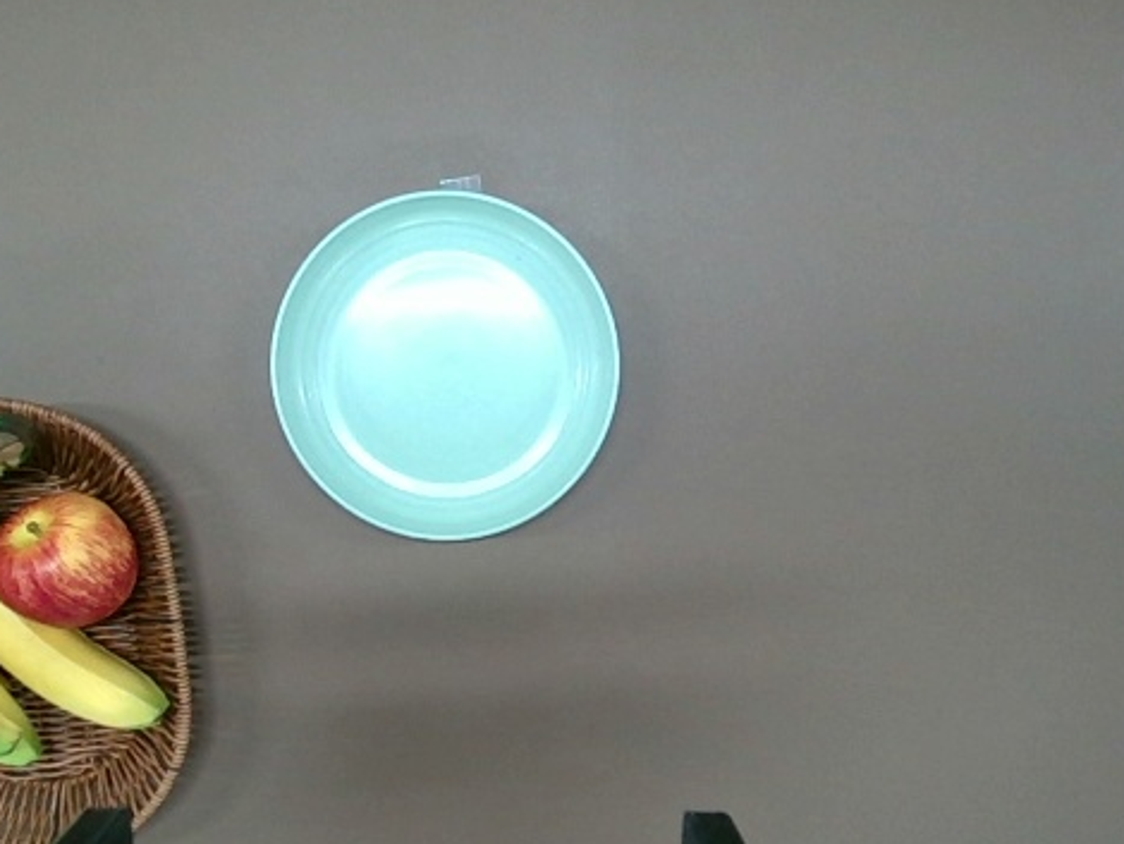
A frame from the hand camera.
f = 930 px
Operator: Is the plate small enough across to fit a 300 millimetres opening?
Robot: yes
